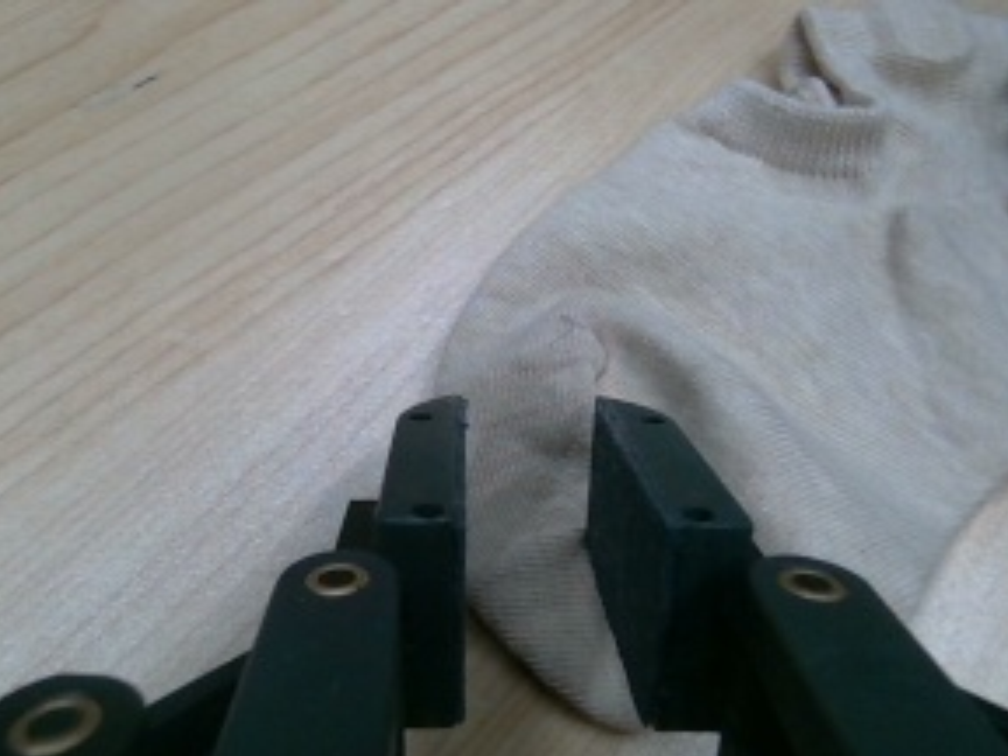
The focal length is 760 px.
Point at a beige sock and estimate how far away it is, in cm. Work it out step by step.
Pixel: (827, 278)
Edge pixels: (633, 150), (942, 553)
Apparent span = sqrt((942 - 633)**2 + (553 - 150)**2) = 508 px
Actual span ~ 9.3 cm
Distance = focal length * actual span / apparent span = 760 * 9.3 / 508 = 13.9 cm
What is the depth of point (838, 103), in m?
0.16
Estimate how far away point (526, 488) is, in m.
0.10
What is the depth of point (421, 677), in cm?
7.6
